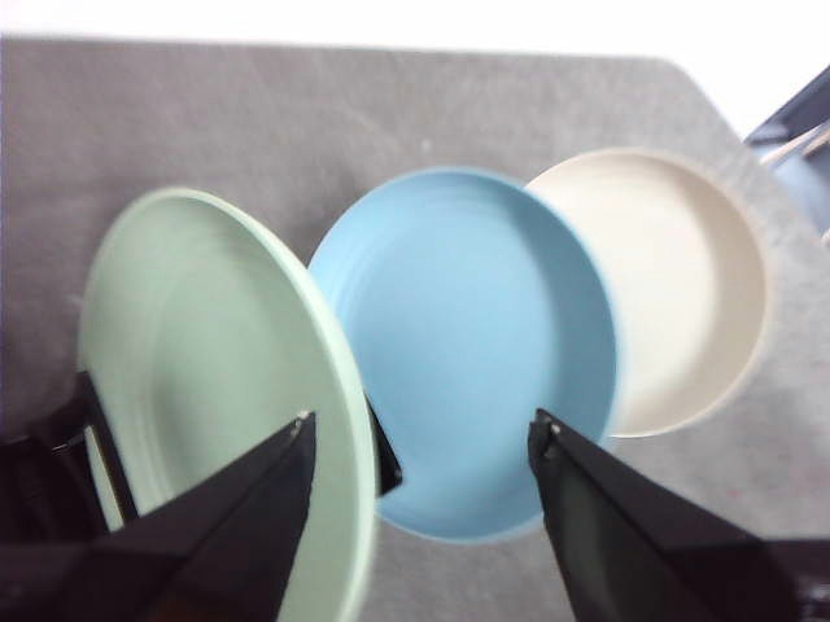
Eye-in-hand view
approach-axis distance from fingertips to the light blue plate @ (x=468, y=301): 197 millimeters
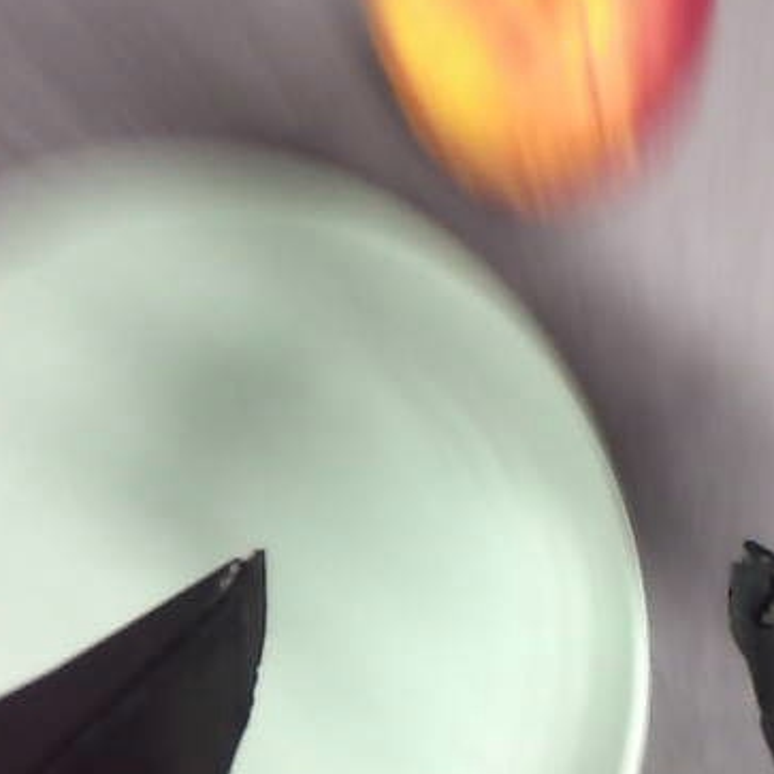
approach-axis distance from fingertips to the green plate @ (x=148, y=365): 121 millimeters
